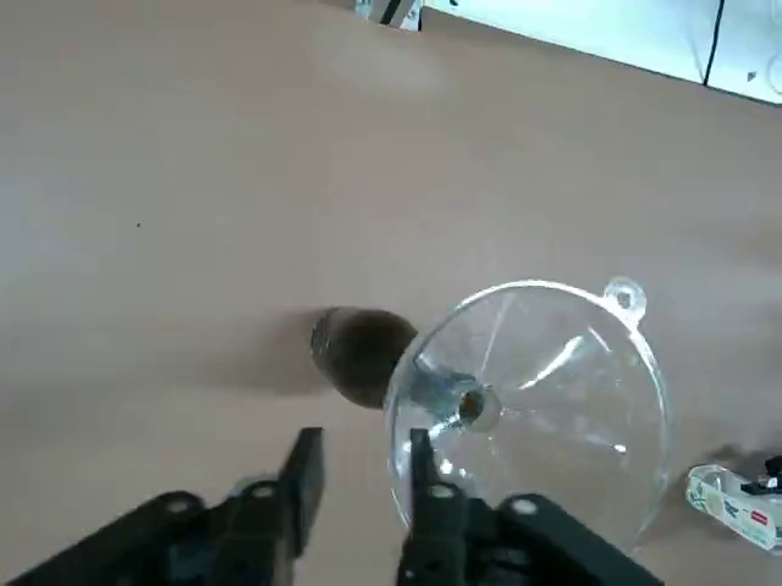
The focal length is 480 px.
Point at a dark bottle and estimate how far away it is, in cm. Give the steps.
Pixel: (359, 344)
Opposite edges: (337, 389), (375, 309)
Apparent size = √((375 − 337)² + (389 − 309)²) = 89 px
True size ≈ 7.6 cm
Depth = focal length × true size / apparent size = 480 × 7.6 / 89 = 41.0 cm
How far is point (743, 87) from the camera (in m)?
0.70
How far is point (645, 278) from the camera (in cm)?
64.9
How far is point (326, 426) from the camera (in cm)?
52.4
